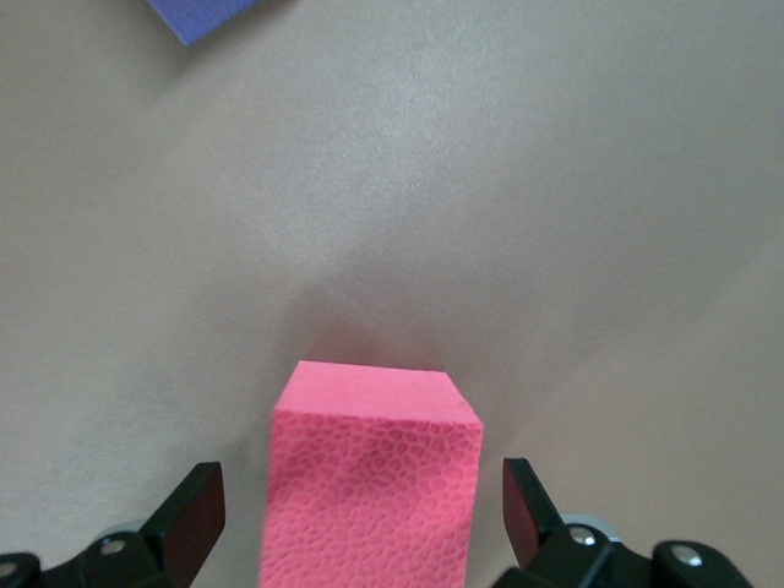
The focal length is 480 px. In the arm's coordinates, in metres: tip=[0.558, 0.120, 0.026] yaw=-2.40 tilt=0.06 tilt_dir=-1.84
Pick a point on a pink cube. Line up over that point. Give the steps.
Pink cube: at (374, 464)
Spot straight below the gripper: (363, 468)
Offset right in the image ≈ 0.004 m
Offset up in the image ≈ 0.013 m
Image right, in the arm's axes = (cos(yaw), sin(yaw)) = (cos(-2.40), sin(-2.40)) = (-0.737, -0.675)
Image up, in the arm's axes = (-sin(yaw), cos(yaw)) = (0.675, -0.737)
Move = offset right × image right + offset up × image up = 0.004 × (-0.737, -0.675) + 0.013 × (0.675, -0.737) = (0.006, -0.012) m
New position = tip + move = (0.558, 0.120) + (0.006, -0.012) = (0.564, 0.108) m
Distance to move = √(0.006² + (-0.012)²) = 0.013 m
Lined up before the move (within 0.02 m)? 0.013 < 0.02, so yes
